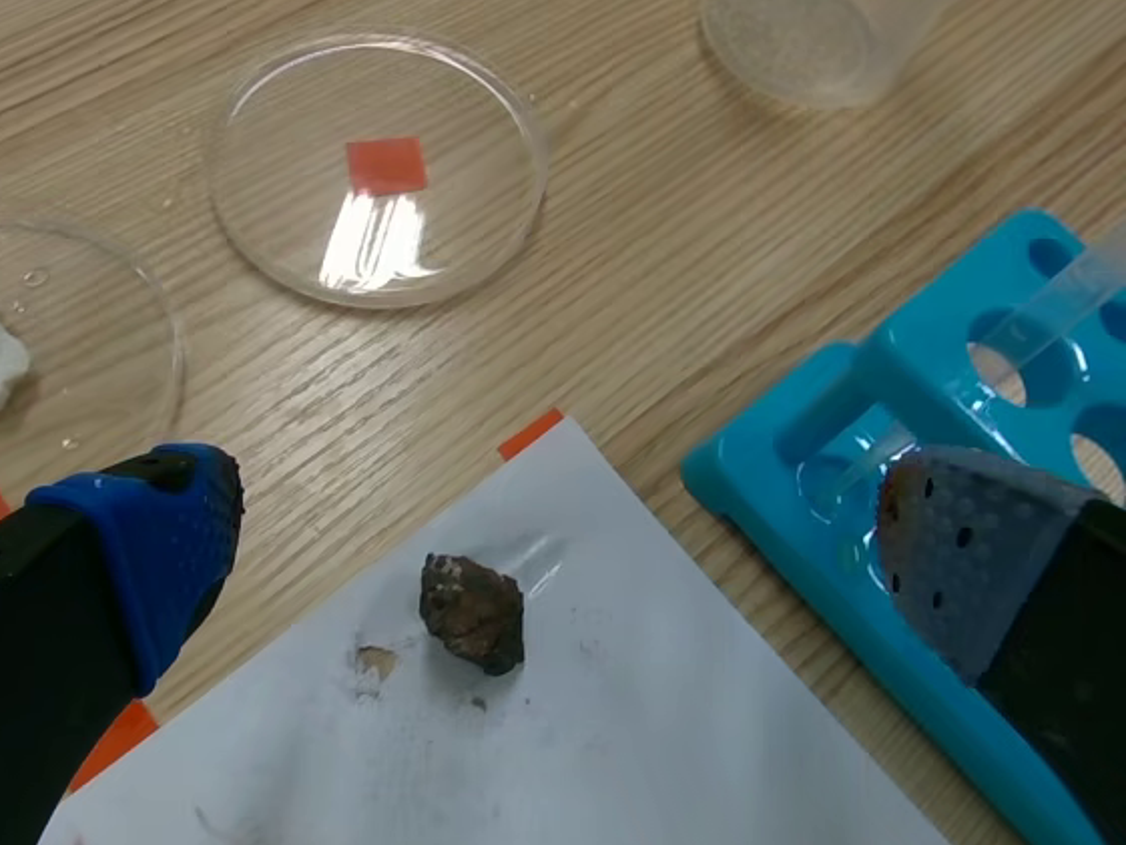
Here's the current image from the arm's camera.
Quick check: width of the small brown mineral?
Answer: 2.1 centimeters
